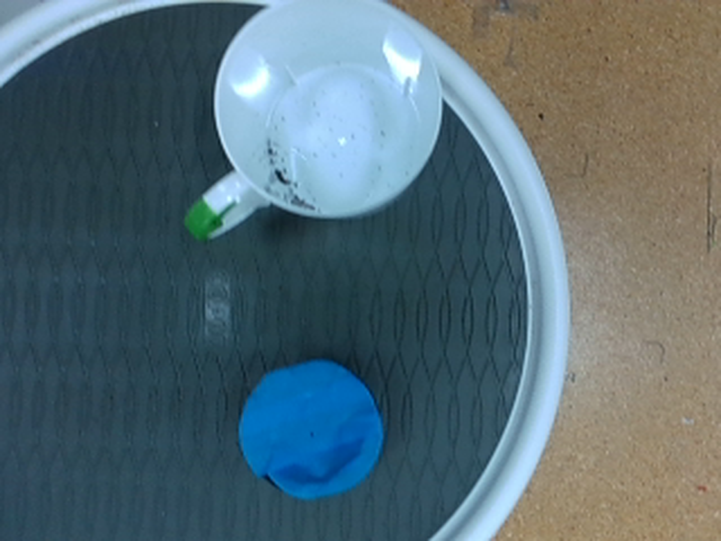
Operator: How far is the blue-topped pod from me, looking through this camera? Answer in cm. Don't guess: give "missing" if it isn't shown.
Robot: 26.3 centimeters
